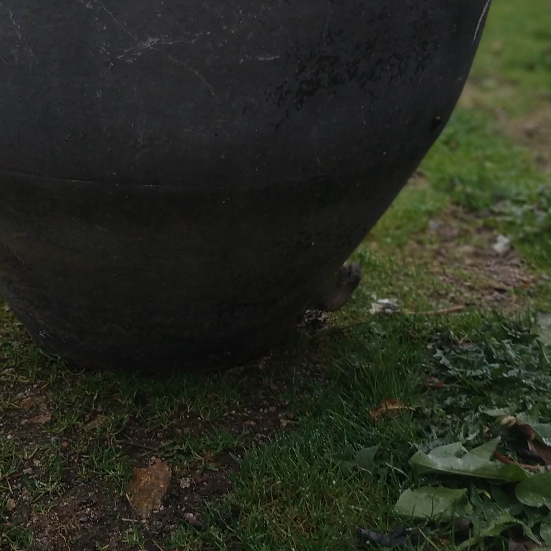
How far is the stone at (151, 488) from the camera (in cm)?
113.1
